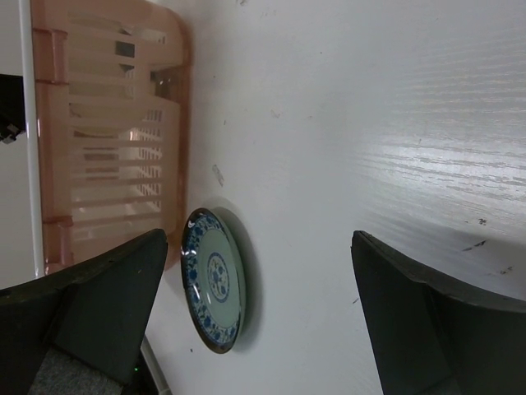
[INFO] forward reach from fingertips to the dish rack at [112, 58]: 24 centimetres.
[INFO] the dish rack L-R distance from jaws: Left: 16 centimetres.
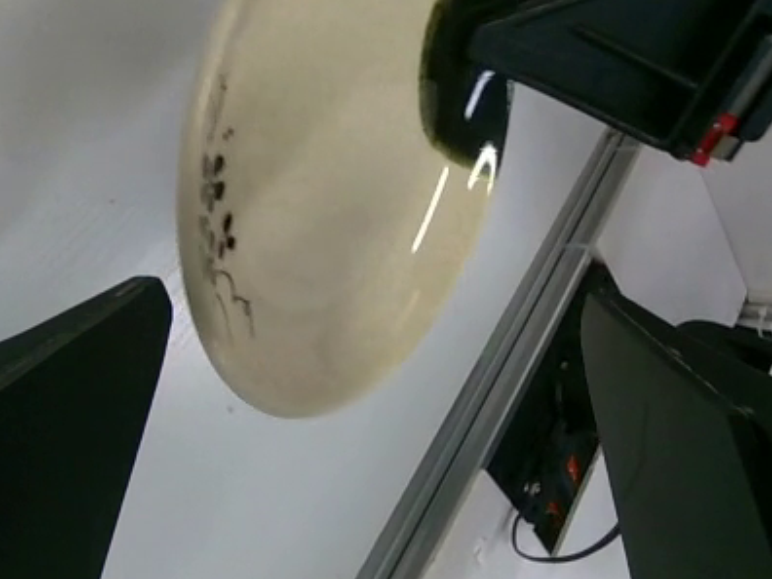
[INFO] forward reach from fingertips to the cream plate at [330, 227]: 5 centimetres.
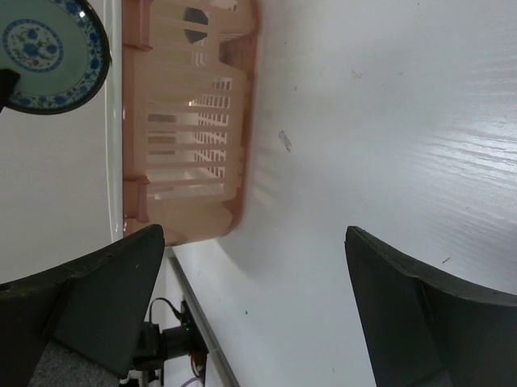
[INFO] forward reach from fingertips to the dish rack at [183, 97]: 23 centimetres.
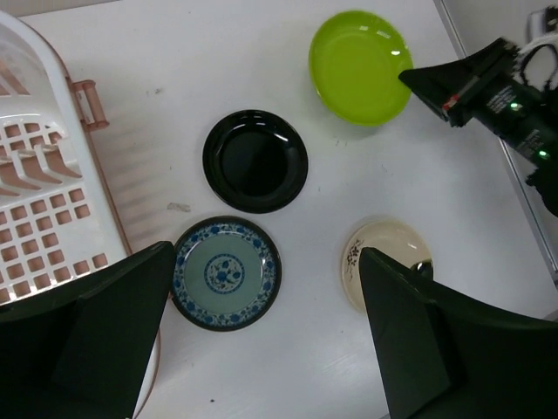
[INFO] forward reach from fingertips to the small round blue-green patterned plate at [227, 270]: 15 centimetres.
